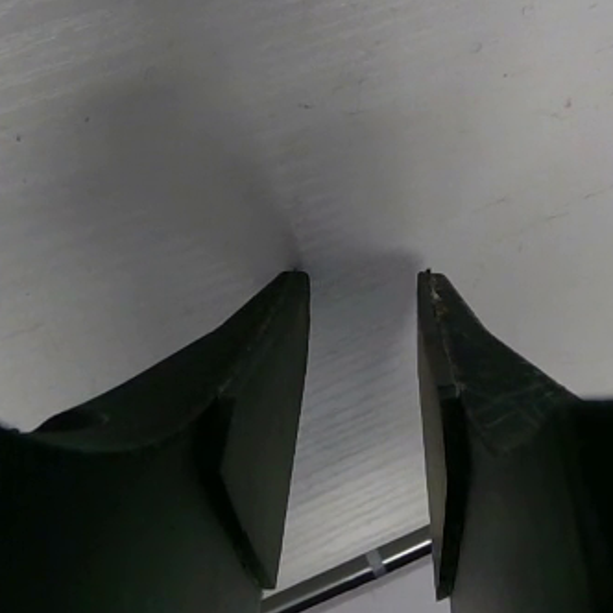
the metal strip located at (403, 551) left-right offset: right: 0.4 inches
